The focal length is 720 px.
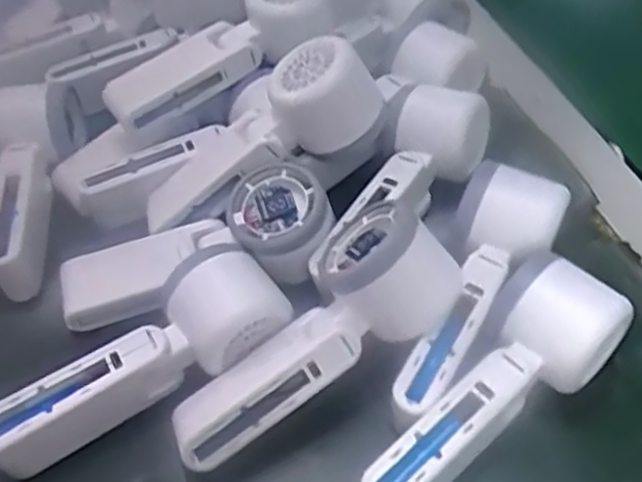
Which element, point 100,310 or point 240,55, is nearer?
point 100,310

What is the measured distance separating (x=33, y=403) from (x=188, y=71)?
0.737ft

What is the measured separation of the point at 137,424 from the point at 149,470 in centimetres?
2.8

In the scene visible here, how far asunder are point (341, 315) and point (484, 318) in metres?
0.074

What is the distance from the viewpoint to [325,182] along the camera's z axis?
1.506ft

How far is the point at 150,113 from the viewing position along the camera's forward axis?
0.451m

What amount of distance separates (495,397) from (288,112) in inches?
7.50

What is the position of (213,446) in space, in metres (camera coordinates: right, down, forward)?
(-0.052, 0.099, 0.345)

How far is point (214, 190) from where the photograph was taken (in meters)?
0.431

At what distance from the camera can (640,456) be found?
360mm

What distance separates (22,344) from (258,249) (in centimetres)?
15.7

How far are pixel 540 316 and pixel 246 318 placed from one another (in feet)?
0.488

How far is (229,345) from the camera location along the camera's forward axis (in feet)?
1.222

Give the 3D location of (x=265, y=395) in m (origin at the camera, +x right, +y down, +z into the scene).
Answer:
(-0.027, 0.075, 0.349)

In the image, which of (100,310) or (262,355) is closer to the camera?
(262,355)

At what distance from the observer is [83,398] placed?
0.353 m

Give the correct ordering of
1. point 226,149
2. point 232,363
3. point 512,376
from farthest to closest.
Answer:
point 226,149 → point 232,363 → point 512,376

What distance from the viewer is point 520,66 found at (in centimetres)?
51.7

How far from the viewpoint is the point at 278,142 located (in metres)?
0.425

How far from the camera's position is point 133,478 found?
0.364 meters

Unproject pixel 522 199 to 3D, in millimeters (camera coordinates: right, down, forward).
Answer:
(112, -23, 403)

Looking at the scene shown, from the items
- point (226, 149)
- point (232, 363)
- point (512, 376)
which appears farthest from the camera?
point (226, 149)

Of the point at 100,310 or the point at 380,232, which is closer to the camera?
the point at 380,232
